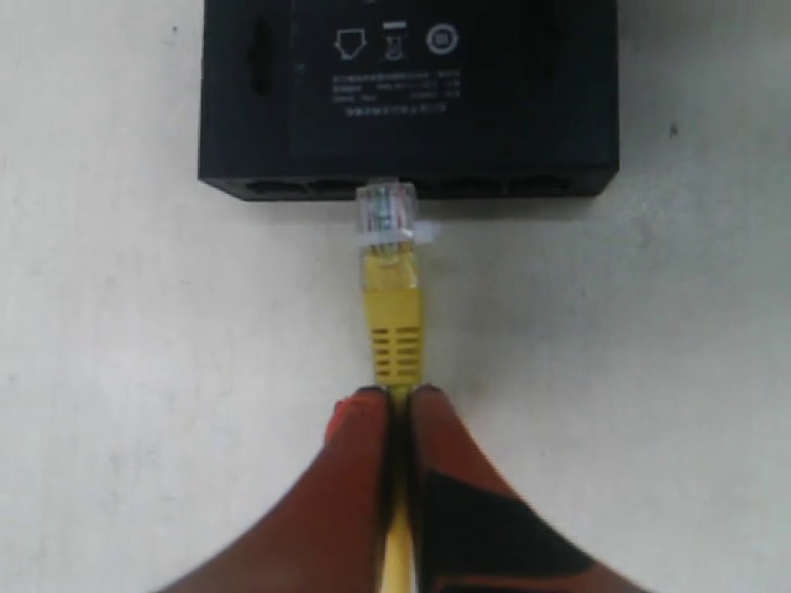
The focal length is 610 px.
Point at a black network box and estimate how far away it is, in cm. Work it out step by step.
Location: (457, 98)
Endpoints: (203, 100), (617, 100)
Size in the image = 617 − 203 = 414 px
True size ≈ 7.8 cm
Depth = focal length × true size ÷ size in the image = 610 × 7.8 ÷ 414 = 11.5 cm
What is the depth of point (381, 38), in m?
0.115
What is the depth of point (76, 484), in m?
0.145
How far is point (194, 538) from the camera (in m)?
0.139
